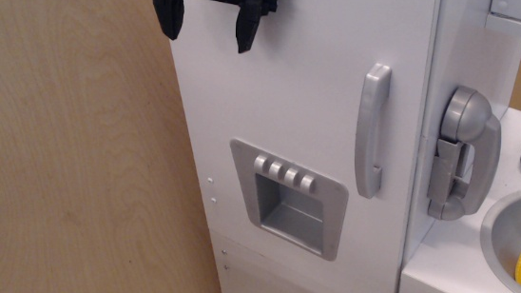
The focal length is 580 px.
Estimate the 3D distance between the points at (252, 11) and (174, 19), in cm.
6.7
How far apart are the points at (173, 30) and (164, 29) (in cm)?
0.7
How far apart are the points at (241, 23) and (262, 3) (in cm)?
2.2
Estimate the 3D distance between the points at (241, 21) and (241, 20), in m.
0.001
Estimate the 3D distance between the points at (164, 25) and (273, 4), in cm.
8.8
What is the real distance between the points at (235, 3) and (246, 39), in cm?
2.8
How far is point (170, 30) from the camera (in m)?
0.450
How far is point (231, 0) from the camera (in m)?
0.428
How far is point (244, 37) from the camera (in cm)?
44.3
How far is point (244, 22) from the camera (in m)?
0.431
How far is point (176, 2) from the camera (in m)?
0.443
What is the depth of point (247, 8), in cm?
42.0
